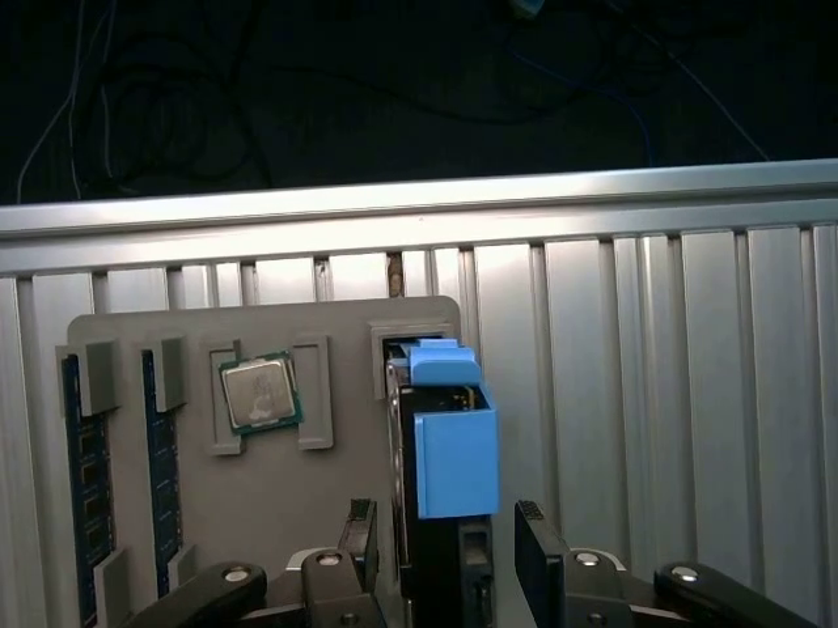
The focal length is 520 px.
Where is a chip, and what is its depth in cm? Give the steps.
Position in the image: (259, 385)
Edges: (254, 358), (268, 428)
Span in pixels = sqrt((268 - 254)**2 + (428 - 358)**2) = 71 px
Physical span ~ 3.6 cm
Distance = focal length * physical span / span in pixels = 520 * 3.6 / 71 = 26.4 cm
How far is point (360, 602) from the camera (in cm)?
9.5
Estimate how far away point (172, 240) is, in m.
0.279
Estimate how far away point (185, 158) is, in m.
1.072
